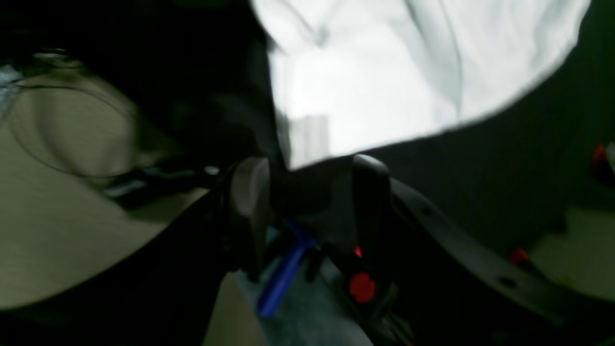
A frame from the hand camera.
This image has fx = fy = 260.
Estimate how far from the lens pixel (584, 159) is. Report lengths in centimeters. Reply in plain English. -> From where the picture was taken, pixel (584, 159) is about 44.5 cm away.
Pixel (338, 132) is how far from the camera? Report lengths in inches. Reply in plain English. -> Pixel (338, 132) sits 7.1 in from the camera.
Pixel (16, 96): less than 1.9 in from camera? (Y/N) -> N
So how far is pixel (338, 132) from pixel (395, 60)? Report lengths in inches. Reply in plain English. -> The real-world distance between pixel (338, 132) and pixel (395, 60) is approximately 2.5 in.
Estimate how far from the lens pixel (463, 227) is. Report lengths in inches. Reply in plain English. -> Pixel (463, 227) is at a depth of 12.9 in.
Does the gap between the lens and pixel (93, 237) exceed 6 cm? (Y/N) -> Y
